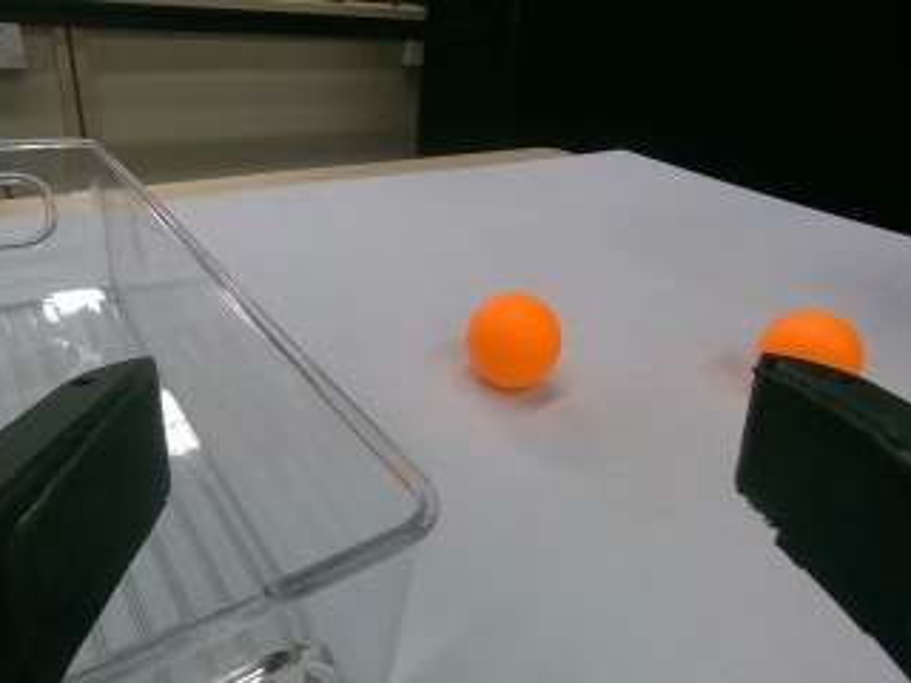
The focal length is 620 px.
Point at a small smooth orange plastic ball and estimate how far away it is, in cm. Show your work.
Pixel: (513, 334)
Endpoints: (513, 294), (513, 388)
Size in the image = 388 - 294 = 94 px
True size: about 3.8 cm
Depth = focal length * true size / size in the image = 620 * 3.8 / 94 = 25.1 cm
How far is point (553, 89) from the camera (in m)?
1.26
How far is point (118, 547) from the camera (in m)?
0.07
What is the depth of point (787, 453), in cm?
7.7
